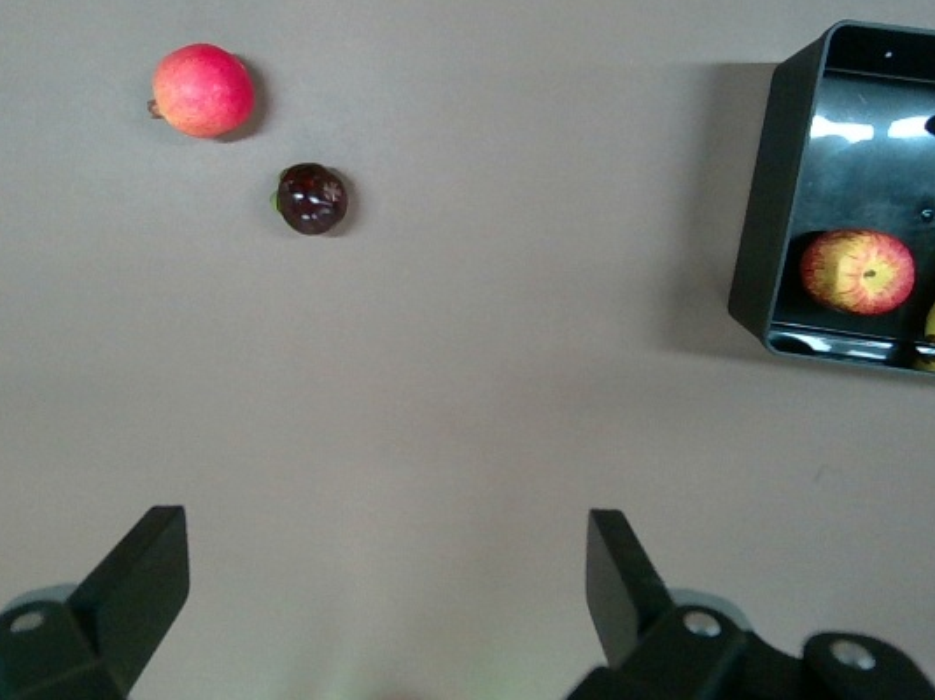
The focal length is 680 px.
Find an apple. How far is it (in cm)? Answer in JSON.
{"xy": [857, 270], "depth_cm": 52.0}
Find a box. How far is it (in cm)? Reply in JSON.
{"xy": [850, 149], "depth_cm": 57.4}
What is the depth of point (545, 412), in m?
0.62
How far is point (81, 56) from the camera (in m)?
0.60
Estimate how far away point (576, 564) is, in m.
0.64
